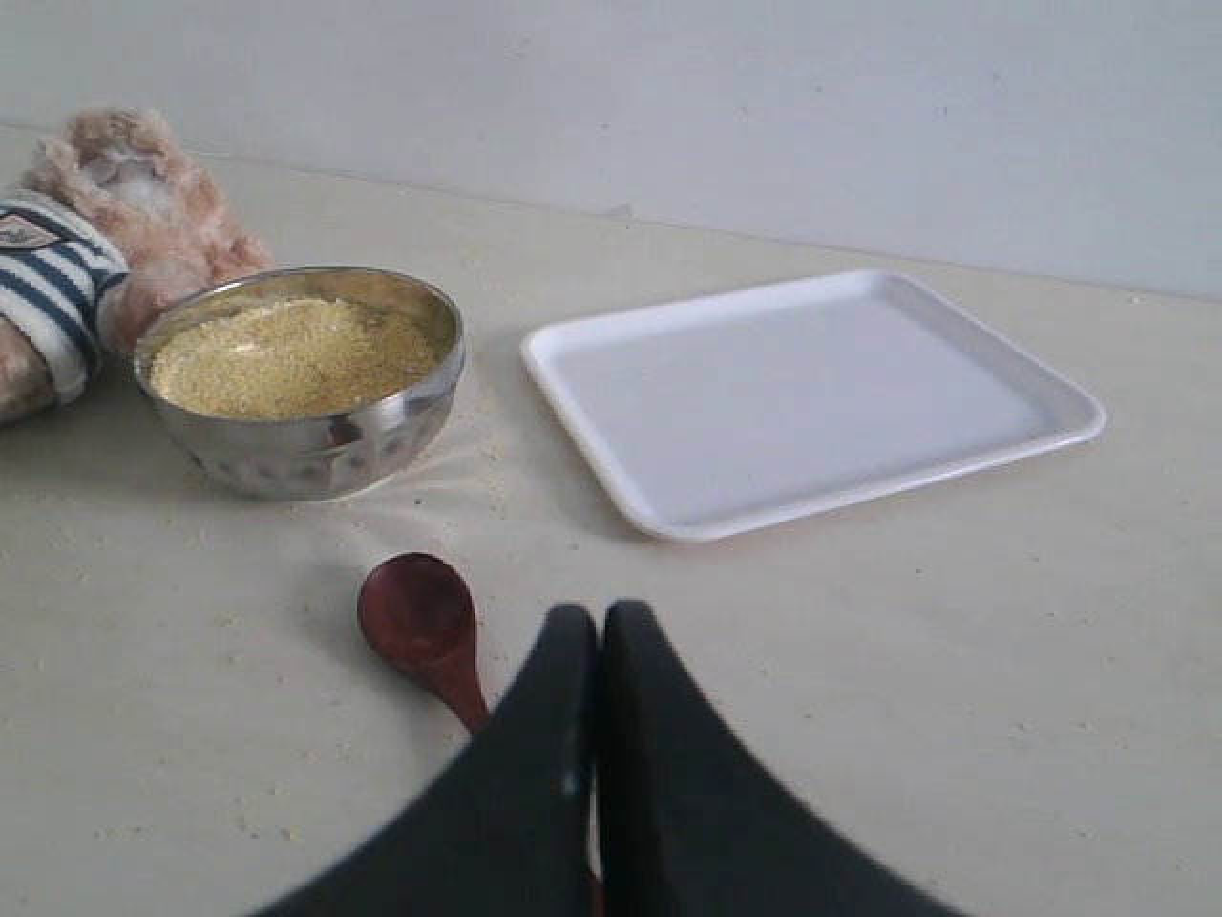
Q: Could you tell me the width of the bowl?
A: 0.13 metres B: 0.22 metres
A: A
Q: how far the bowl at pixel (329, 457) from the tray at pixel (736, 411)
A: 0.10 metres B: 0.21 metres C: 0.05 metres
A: B
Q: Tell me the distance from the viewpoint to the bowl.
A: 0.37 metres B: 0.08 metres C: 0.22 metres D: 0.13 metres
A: A
